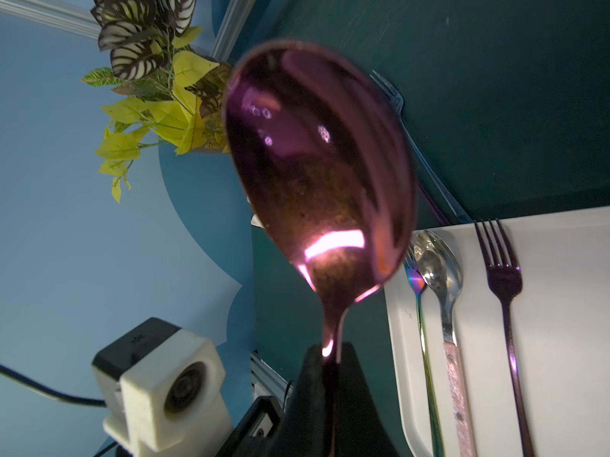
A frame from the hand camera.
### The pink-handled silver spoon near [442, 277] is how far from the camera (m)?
Roughly 0.223m.

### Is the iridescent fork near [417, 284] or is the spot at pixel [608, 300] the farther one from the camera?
The iridescent fork near [417, 284] is the more distant one.

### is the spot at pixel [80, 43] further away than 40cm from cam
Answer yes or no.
yes

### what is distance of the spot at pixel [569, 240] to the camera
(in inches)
6.4in or so.

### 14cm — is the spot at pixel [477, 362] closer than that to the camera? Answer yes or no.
no

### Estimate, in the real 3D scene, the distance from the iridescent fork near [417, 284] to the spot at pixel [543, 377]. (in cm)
About 10.8cm, straight-line.

